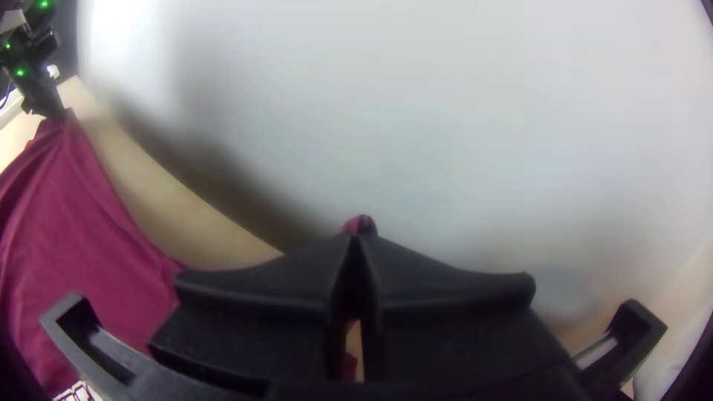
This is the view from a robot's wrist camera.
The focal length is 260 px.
[INFO] the point at (567,133) range from camera: 17.4 centimeters
[INFO] the point at (333,12) camera depth: 19.7 centimeters
[INFO] the point at (266,50) vs the point at (155,84) closest: The point at (266,50)
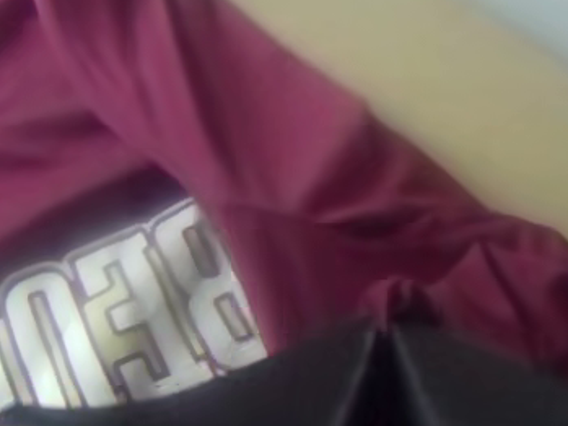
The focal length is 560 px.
[INFO] the point at (194,169) range from camera: 27.0 centimeters
[INFO] the point at (422,0) camera depth: 41.7 centimeters
[INFO] the point at (497,30) vs the point at (370,98) closest: The point at (370,98)
